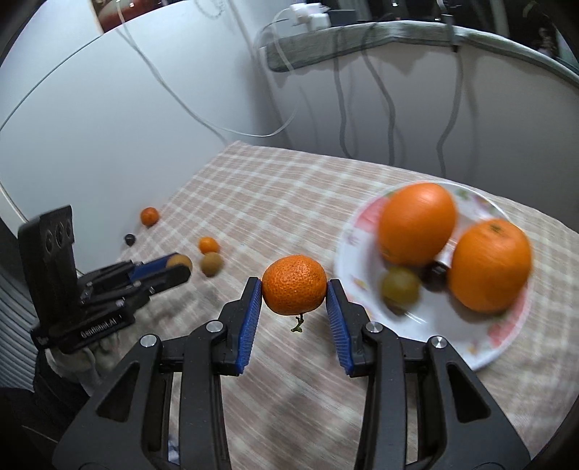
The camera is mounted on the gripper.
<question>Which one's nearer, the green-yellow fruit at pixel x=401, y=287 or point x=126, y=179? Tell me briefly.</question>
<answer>Closer: the green-yellow fruit at pixel x=401, y=287</answer>
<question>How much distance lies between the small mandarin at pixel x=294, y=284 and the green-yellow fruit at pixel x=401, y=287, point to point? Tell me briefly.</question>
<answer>Looks like 8.5 cm.</answer>
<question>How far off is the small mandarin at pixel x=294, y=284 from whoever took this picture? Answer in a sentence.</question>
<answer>Its depth is about 10.8 cm.</answer>
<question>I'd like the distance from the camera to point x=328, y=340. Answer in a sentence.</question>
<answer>It's 16.4 cm away.</answer>
